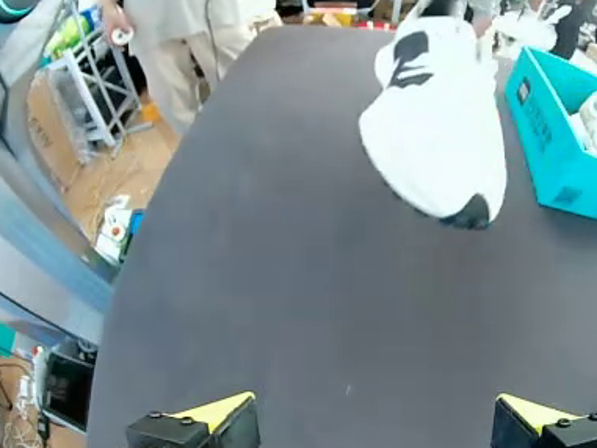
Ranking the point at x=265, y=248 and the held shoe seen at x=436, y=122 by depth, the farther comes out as the point at x=265, y=248.
